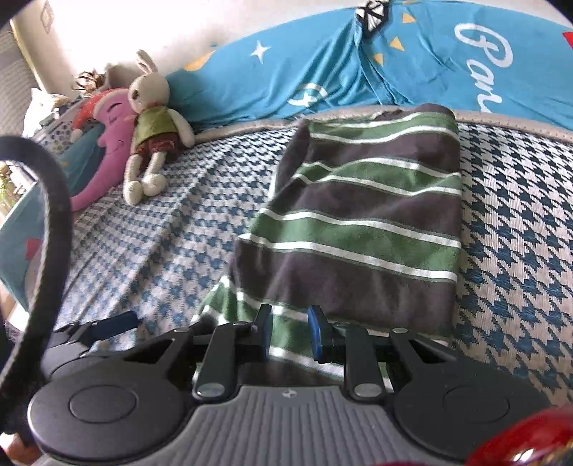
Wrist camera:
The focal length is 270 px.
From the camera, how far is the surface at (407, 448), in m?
0.036 m
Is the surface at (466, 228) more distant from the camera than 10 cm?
yes
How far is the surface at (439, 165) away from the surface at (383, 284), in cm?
12.3 cm
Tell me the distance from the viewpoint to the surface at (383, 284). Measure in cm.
16.1 cm
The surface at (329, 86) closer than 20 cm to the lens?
no
